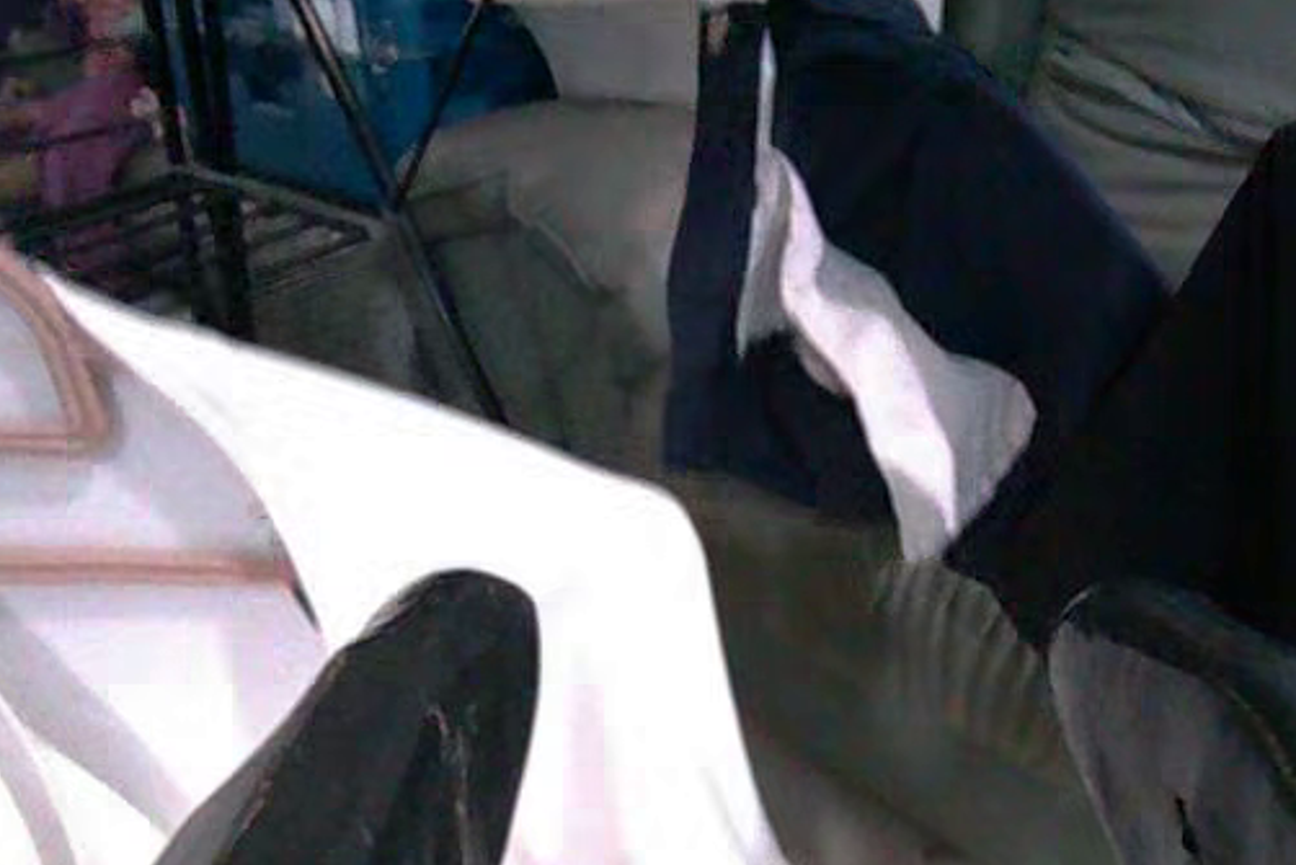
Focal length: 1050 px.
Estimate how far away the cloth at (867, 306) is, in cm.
46.6
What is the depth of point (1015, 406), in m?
0.468
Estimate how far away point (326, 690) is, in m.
0.071
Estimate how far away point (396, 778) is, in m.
0.064
